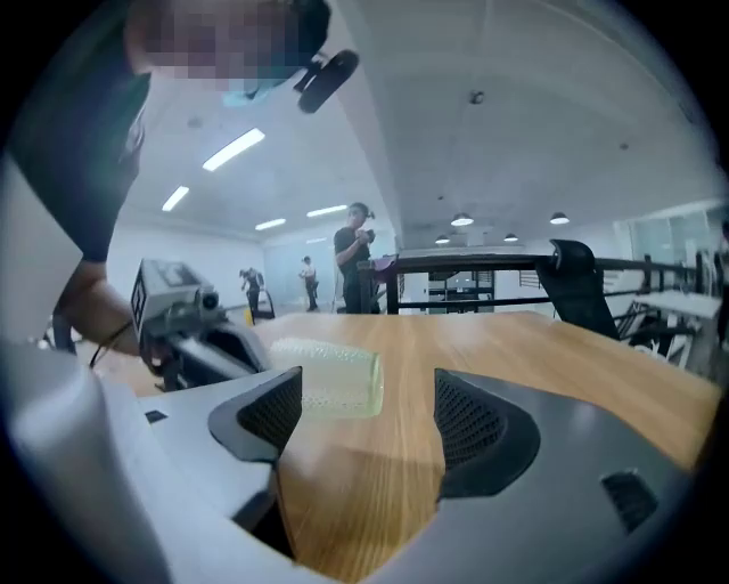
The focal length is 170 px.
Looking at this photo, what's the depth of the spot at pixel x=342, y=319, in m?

0.726 m

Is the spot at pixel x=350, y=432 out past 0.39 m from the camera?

no

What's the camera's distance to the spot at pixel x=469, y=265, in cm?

76.0 cm

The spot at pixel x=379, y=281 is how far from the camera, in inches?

35.6 in

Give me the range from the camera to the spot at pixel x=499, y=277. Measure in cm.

580.7 cm

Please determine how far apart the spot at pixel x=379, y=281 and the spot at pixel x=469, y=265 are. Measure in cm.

46.3 cm

